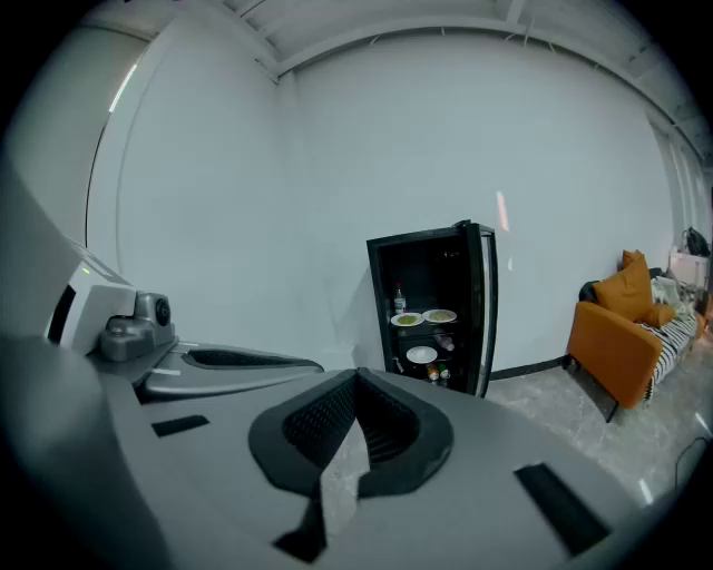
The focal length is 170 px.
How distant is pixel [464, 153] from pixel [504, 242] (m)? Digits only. 0.553
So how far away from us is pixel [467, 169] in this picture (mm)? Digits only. 731
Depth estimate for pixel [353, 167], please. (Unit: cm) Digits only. 90.9
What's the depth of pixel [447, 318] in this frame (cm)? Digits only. 66.0
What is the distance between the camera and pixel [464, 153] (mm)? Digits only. 712
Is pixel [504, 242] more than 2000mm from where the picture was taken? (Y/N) N
